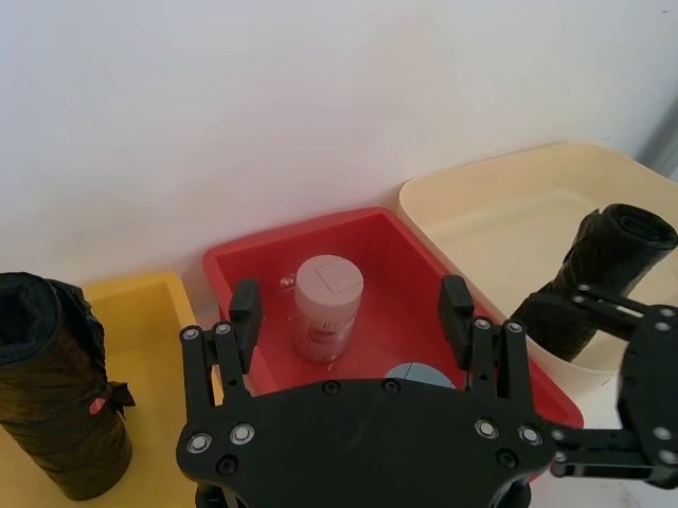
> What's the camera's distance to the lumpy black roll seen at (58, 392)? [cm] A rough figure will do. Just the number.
18
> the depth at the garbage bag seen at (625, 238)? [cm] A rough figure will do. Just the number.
26
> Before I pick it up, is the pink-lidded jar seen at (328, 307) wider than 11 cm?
No
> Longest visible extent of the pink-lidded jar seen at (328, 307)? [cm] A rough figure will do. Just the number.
9
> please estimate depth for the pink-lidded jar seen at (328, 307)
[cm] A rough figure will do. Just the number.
30
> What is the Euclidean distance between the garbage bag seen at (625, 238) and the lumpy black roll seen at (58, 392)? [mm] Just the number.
320
